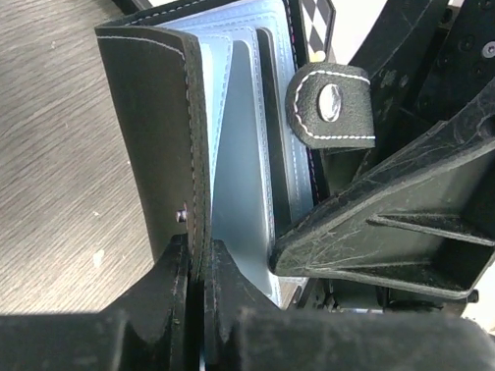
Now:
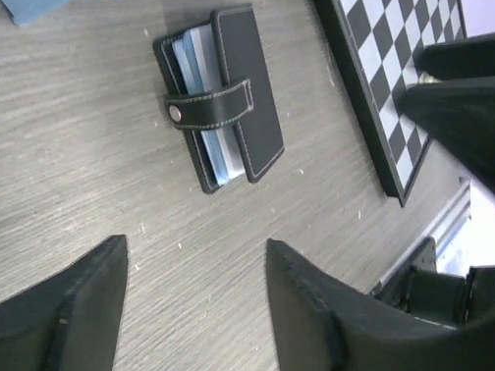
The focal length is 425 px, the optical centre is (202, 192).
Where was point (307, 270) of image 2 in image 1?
on the gripper
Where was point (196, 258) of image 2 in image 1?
out of view
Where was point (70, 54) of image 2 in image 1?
out of view
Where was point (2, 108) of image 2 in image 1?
out of view
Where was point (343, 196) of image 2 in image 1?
hidden
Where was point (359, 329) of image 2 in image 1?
on the gripper
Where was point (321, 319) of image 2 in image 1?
on the gripper
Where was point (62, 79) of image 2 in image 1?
out of view
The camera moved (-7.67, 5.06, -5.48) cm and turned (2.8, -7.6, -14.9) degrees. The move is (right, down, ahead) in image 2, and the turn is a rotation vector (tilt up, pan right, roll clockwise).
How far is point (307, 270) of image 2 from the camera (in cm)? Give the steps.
Same point in image 1: it moves with the camera, so can't triangulate
Estimated depth ≈ 10.8 cm
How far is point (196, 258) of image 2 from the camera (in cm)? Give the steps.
Same point in image 1: out of view, so can't triangulate
Estimated depth ≈ 28.4 cm
